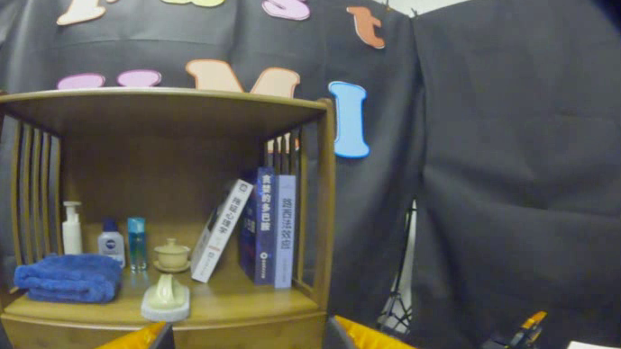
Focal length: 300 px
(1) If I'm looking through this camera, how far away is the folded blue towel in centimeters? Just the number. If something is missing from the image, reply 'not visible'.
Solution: 32.6
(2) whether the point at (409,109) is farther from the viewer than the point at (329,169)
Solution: yes
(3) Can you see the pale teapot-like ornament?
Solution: yes
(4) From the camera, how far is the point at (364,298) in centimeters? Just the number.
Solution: 108.0
